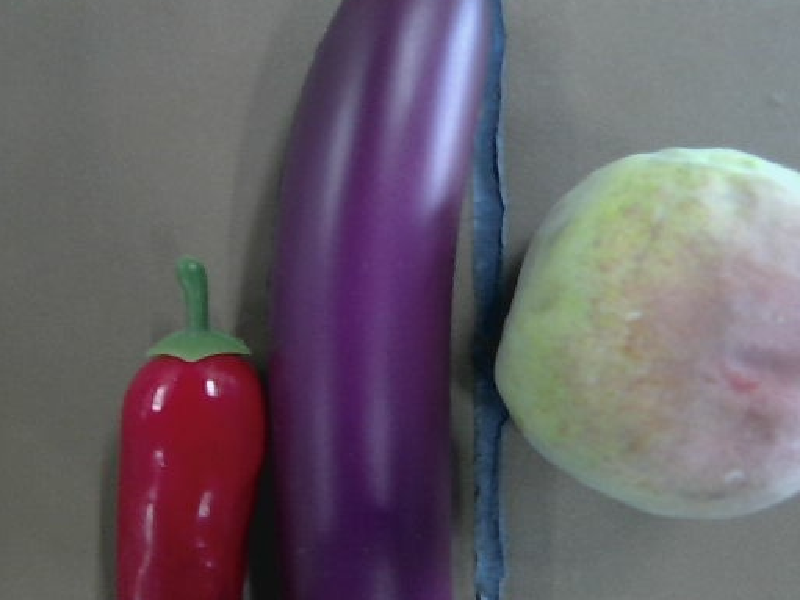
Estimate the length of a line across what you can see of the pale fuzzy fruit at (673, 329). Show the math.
Actual span ≈ 7.2 cm
Opposite edges: (673, 149), (673, 514)
Span in the image = 514 - 149 = 365 px
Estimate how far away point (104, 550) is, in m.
0.180
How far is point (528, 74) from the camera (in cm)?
19.7
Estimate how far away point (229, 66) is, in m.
0.190
